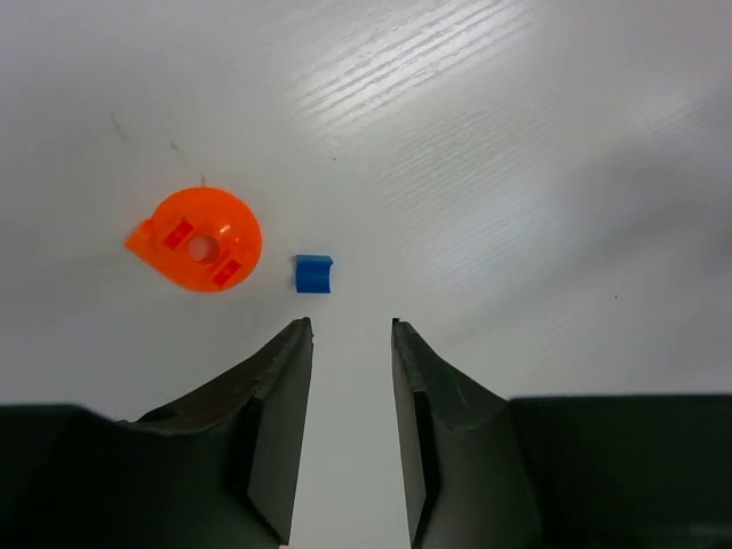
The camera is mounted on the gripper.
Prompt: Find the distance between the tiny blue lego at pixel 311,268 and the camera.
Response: Roughly 205 mm.

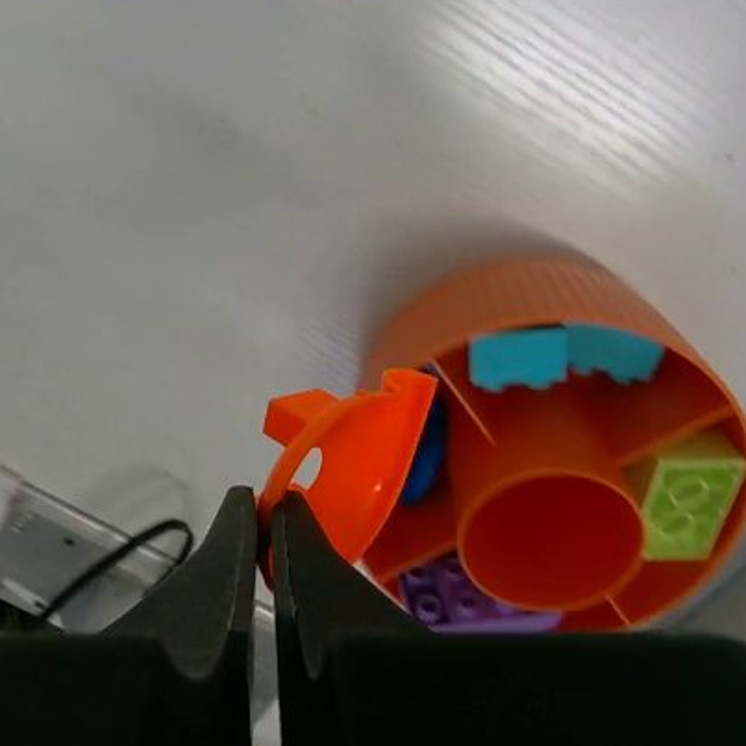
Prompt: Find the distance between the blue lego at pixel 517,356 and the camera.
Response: Roughly 250 mm.

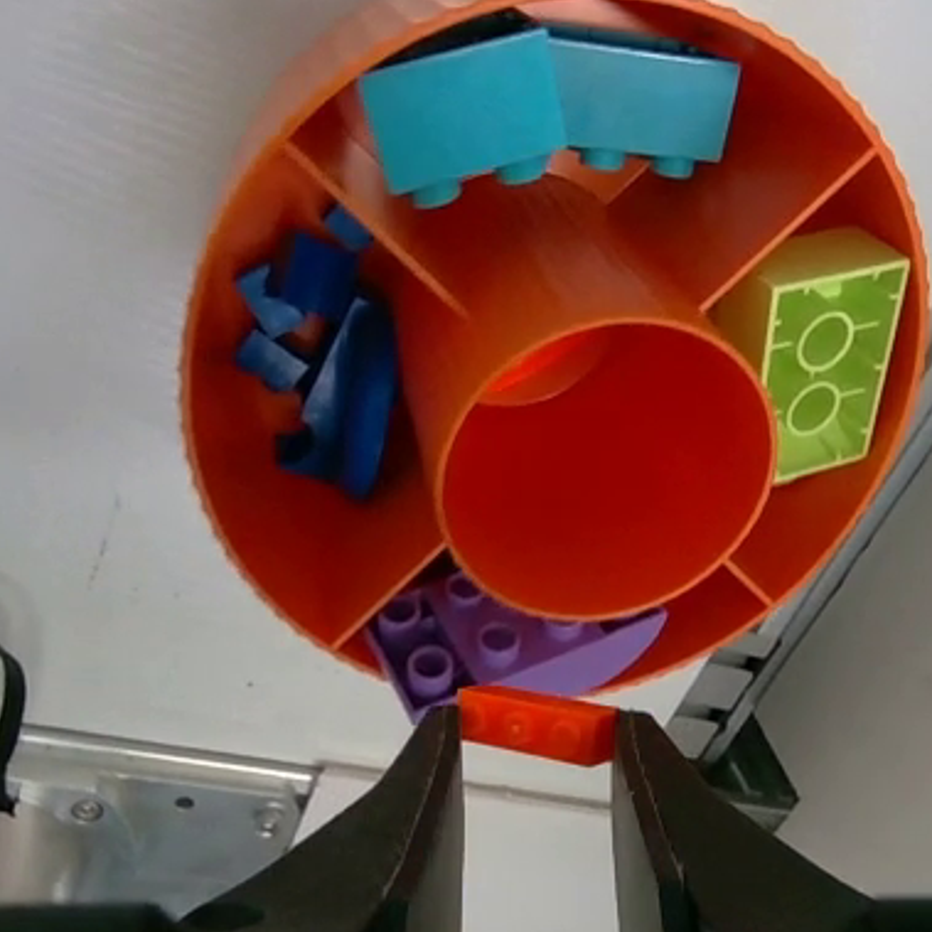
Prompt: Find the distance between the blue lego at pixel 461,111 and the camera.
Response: Roughly 156 mm.

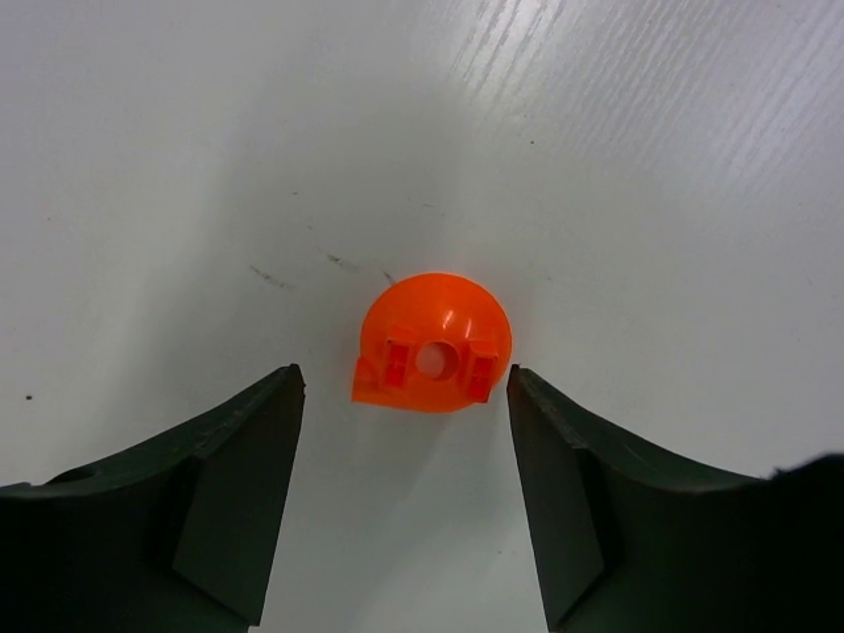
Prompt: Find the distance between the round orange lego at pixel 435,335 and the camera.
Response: Roughly 148 mm.

